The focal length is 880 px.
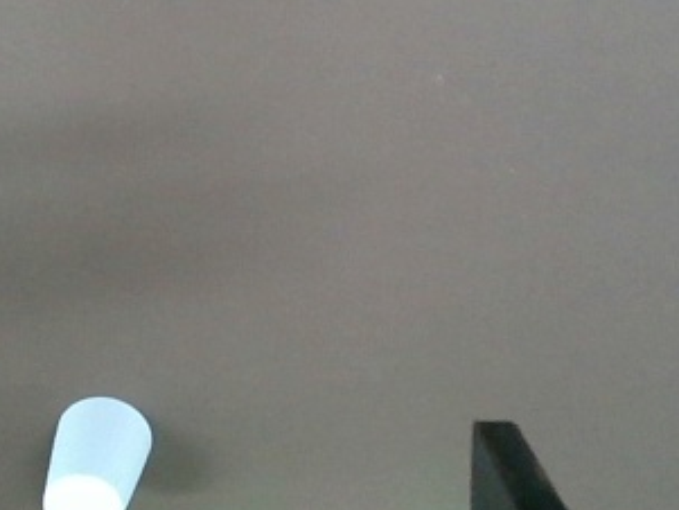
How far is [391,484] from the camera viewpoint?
0.735m

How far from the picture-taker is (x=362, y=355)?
0.681m

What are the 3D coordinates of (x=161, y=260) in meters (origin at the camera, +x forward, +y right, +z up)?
(0.633, -0.131, -0.004)

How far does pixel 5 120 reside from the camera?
57.8cm

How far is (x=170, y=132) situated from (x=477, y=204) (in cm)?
22.2

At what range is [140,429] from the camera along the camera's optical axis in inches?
27.04

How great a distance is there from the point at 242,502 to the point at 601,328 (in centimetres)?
31.5

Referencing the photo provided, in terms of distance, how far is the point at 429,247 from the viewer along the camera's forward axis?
0.644 meters

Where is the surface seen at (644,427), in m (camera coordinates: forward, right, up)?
(0.727, 0.236, -0.132)

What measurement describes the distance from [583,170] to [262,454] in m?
0.330

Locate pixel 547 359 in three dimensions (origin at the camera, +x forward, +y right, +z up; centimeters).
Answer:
(69.3, 15.5, -7.7)

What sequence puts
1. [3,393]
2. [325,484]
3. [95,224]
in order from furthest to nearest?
[325,484]
[3,393]
[95,224]

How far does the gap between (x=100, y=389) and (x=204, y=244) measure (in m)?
0.150

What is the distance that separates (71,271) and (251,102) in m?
0.186

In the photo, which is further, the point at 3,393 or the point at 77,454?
the point at 3,393

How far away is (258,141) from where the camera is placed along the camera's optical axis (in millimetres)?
599

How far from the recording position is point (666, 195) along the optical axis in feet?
2.095

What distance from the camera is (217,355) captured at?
672mm

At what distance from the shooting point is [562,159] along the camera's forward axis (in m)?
0.621

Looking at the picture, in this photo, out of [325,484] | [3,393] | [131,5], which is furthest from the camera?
[325,484]

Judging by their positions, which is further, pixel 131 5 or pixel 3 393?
pixel 3 393

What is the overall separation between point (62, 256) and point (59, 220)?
29 mm

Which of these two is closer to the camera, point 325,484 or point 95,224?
point 95,224
